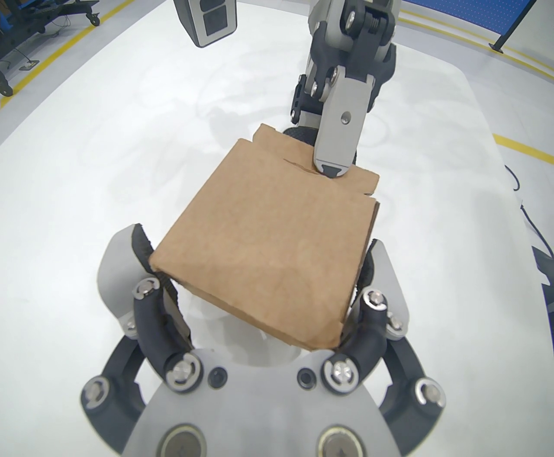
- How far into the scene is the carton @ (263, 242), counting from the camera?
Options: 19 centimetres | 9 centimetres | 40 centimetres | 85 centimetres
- 9 centimetres
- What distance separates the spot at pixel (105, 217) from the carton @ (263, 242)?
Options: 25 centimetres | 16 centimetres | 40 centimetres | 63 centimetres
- 16 centimetres
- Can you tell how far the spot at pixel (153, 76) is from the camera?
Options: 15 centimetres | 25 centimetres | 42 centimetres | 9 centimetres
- 25 centimetres
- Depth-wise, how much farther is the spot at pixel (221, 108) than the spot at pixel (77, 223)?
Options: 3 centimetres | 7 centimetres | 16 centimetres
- 7 centimetres
